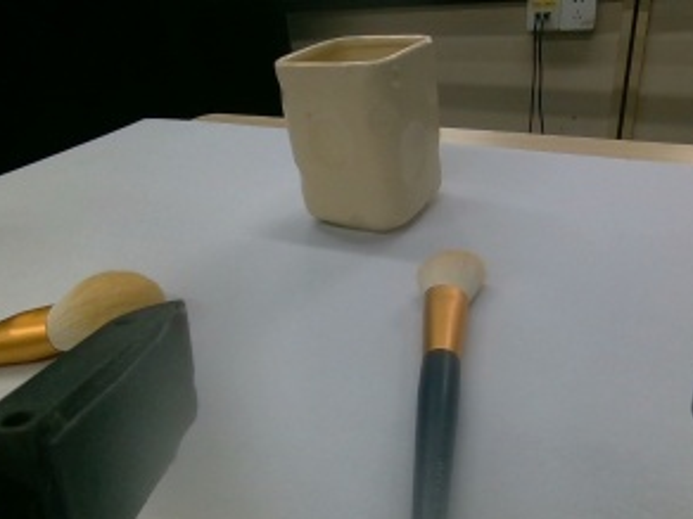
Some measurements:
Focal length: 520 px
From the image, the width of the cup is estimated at 9.5 cm.
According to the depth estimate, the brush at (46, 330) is 25.8 cm from the camera.
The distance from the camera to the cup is 28.6 cm.
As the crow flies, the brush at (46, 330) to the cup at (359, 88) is 20.6 cm.
